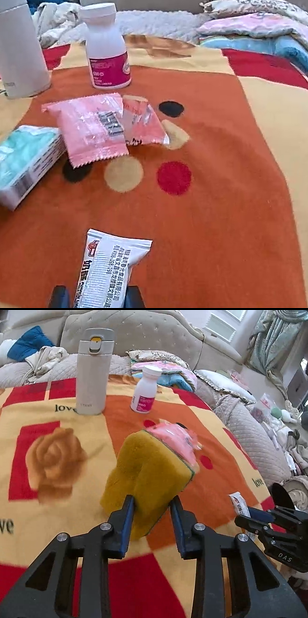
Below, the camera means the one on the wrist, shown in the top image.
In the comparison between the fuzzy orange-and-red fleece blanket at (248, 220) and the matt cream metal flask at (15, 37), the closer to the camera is the fuzzy orange-and-red fleece blanket.
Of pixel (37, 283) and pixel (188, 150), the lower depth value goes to pixel (37, 283).
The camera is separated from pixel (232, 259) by 15.5 cm.
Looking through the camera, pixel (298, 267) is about 15.0 cm away.
